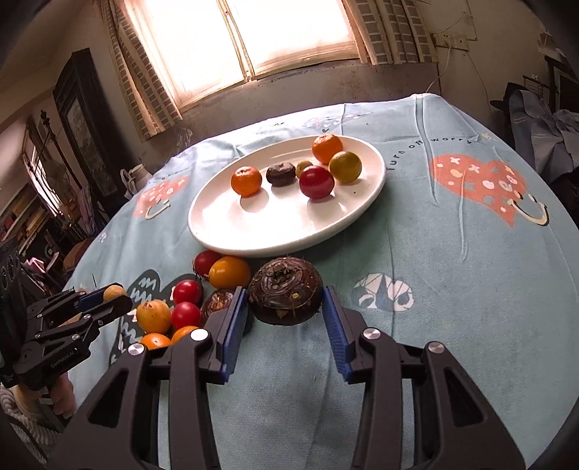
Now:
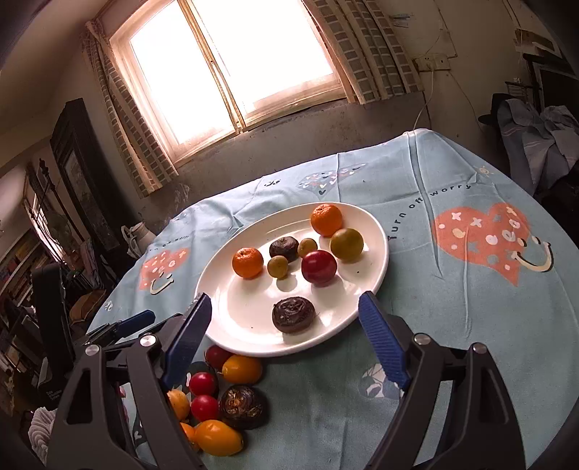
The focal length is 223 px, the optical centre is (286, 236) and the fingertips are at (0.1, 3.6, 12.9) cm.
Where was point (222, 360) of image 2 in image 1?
[209, 264]
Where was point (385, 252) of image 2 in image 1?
[383, 176]
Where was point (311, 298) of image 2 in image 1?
[306, 210]
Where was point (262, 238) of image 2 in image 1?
[262, 164]
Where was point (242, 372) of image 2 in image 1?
[229, 275]
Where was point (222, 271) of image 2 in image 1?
[219, 191]
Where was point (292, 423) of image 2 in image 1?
[277, 333]
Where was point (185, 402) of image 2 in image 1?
[167, 314]
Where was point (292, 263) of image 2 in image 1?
[289, 186]
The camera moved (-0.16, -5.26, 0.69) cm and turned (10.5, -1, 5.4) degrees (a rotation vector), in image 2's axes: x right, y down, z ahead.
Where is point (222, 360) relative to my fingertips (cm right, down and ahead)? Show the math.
Same point in image 1: (209, 264)
Lens distortion: too large to triangulate
Depth by eye ~ 19.4 cm
Right of the camera ~ -6.5 cm
Down from the camera ~ 12.6 cm
From the fingertips = (right, down, depth) - fingertips = (-6.5, 12.6, 19.4) - (0.1, 3.6, 12.9) = (-6.6, 9.0, 6.5) cm
Between the fingers? no
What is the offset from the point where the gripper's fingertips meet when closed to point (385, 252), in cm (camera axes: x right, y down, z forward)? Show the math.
Same point in image 1: (383, 176)
Lens distortion: too large to triangulate
Depth by eye ~ 20.7 cm
Right of the camera ~ 9.9 cm
Down from the camera ~ 1.6 cm
From the fingertips = (right, down, depth) - fingertips = (9.9, 1.6, 20.7) - (0.1, 3.6, 12.9) = (9.8, -2.0, 7.8) cm
Between the fingers? no
